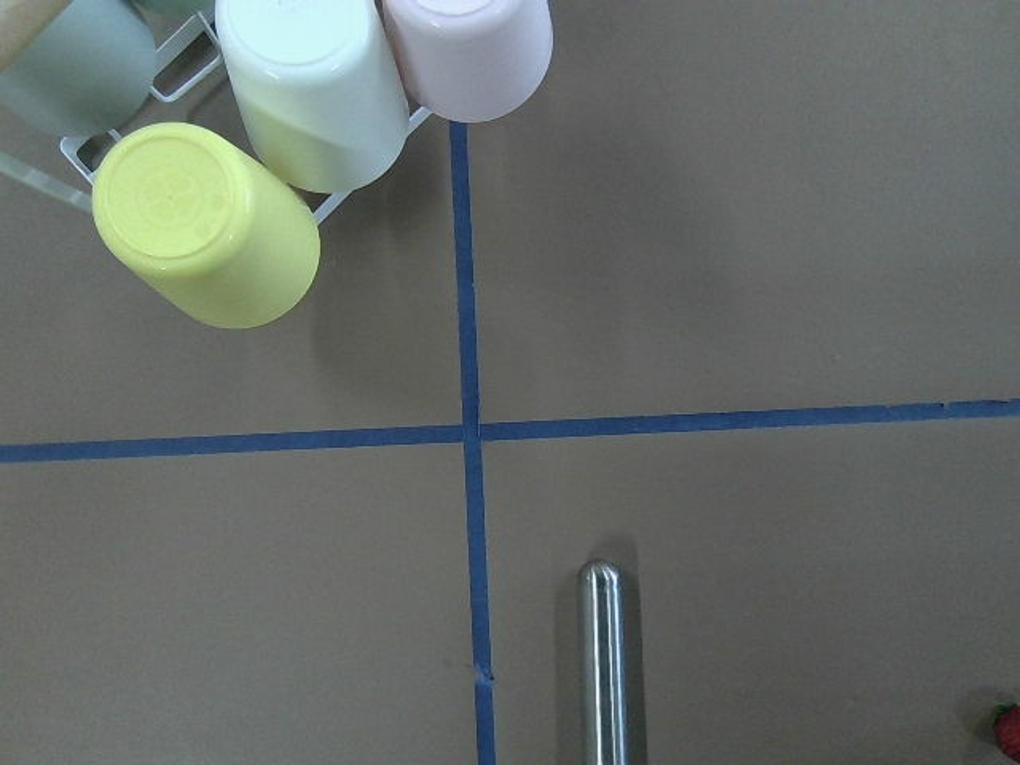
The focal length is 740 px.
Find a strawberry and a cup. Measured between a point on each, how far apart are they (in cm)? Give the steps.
Strawberry: at (1008, 716), depth ≈ 40.1 cm
Cup: at (214, 231), depth ≈ 26.2 cm
Offset in the image plane ≈ 44.4 cm
Depth offset = 40.1 - 26.2 = 13.9 cm
Straight-line distance = sqrt(offset in the image plane^2 + depth offset^2) = sqrt(44.4^2 + 13.9^2) = 46.5 cm
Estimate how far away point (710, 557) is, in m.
0.413
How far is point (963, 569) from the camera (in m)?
0.413
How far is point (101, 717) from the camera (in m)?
0.412
